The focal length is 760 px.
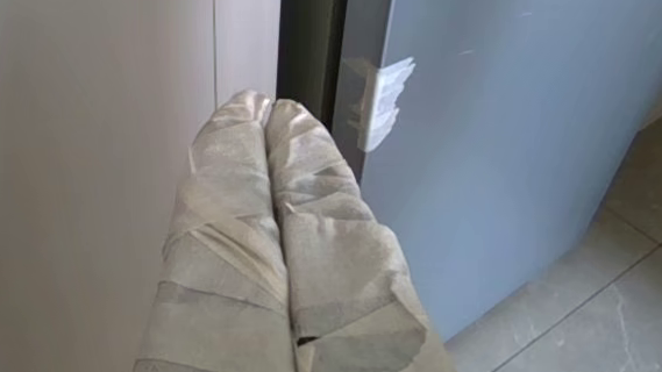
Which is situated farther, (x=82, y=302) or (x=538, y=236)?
(x=538, y=236)

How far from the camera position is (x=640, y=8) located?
90.7 cm

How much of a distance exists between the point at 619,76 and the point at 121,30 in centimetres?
68.8

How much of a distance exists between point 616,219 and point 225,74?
103.2cm

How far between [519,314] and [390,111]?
2.424 ft

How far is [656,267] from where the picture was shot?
4.584ft

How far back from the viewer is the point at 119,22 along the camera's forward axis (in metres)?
0.51

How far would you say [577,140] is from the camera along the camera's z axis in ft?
3.39

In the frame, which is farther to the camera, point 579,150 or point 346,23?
point 579,150

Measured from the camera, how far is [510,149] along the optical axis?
0.90 metres

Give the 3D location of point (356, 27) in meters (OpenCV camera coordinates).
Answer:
(0.017, -0.126, 0.613)

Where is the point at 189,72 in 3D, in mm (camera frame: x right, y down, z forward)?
(-114, -89, 588)

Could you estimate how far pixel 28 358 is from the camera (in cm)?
66.1

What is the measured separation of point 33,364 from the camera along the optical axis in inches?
26.43

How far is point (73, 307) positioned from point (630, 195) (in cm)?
114.0

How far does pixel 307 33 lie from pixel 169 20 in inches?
5.74

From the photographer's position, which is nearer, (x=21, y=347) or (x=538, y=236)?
(x=21, y=347)

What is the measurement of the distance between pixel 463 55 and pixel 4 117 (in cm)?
40.0

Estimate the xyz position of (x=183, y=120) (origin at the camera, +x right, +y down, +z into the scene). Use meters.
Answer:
(-0.124, -0.054, 0.616)

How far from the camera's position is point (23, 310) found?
2.024 ft

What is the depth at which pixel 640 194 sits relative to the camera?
1.50 metres
